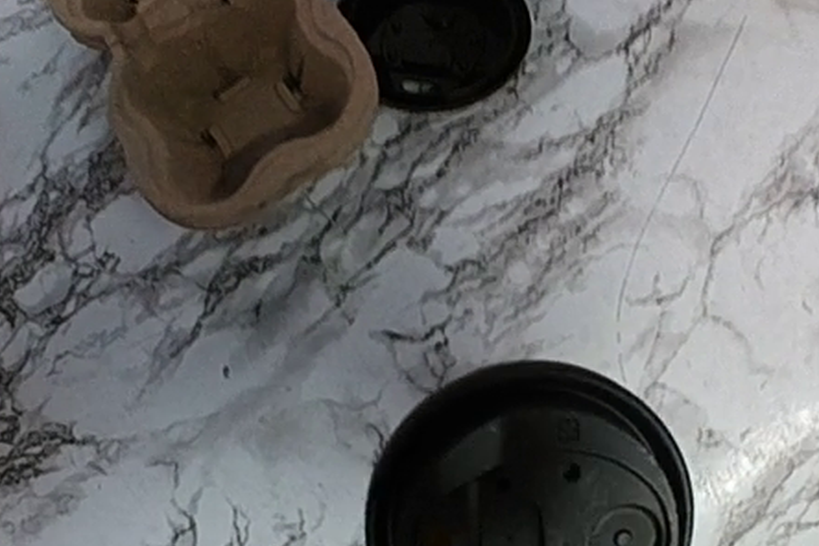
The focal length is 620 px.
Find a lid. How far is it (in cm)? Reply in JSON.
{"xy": [528, 500], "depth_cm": 14.7}
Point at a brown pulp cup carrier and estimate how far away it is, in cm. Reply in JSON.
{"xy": [246, 93], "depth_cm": 25.8}
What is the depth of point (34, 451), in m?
0.272
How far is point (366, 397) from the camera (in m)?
0.273
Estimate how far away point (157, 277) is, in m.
0.273
